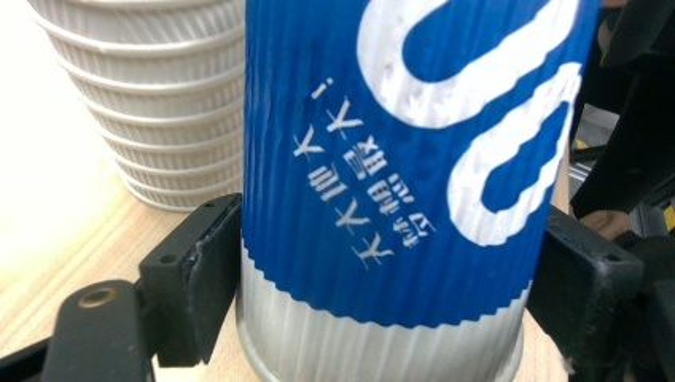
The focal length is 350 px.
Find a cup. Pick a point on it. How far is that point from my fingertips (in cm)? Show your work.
Where the fingertips would meet: pixel (367, 214), depth ≈ 11.4 cm
Cup: pixel (411, 94), depth ≈ 4.8 cm
Ahead = object depth - fingertip depth = 4.8 - 11.4 = -6.6 cm
Right of the fingertips ≈ 0.1 cm
Down from the fingertips ≈ -2.1 cm
Total distance = √(ahead² + right² + down²) = √((-6.6)² + 0.1² + (-2.1)²) = 6.9 cm
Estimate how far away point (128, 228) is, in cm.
16.8
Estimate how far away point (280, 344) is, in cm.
6.7
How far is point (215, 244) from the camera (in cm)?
7.8
